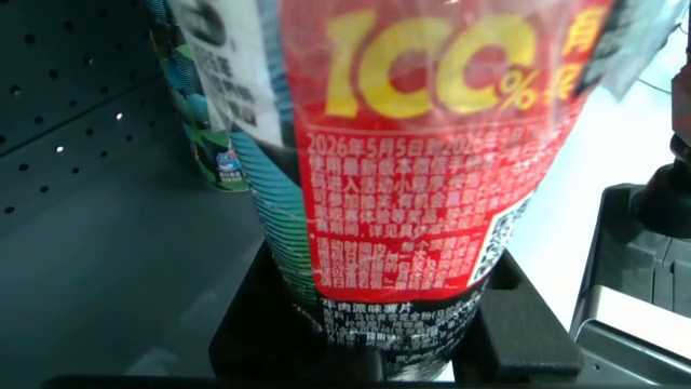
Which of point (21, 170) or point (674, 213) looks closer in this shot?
point (21, 170)

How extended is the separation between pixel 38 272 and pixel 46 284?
0.041 ft

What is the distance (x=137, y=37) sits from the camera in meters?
0.275

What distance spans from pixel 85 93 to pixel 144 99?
4.8 centimetres

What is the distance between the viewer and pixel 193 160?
1.062ft

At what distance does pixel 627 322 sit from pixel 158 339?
45.6 cm

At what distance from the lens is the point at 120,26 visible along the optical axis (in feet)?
0.857

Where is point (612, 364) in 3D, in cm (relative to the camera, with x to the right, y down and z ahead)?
(29.1, 17.9, 38.0)

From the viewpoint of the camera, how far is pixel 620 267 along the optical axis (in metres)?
0.427

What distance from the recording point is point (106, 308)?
23.6 centimetres

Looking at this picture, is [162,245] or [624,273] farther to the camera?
[624,273]

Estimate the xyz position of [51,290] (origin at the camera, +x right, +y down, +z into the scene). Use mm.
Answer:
(-201, 62, 240)

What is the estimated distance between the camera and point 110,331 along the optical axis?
0.228 meters

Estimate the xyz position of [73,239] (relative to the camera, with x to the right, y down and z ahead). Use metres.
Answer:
(-0.203, 0.030, 0.262)

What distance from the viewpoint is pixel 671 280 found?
407 mm

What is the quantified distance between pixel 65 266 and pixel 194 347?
116mm

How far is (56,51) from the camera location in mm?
234

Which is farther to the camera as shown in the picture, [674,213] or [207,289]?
[674,213]

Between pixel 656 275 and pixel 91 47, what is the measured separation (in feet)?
1.996

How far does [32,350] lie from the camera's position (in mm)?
218

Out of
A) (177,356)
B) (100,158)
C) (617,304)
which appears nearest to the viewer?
(177,356)

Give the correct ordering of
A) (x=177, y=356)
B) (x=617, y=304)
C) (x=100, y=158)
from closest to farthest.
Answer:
(x=177, y=356)
(x=100, y=158)
(x=617, y=304)

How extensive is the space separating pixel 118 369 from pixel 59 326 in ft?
0.168
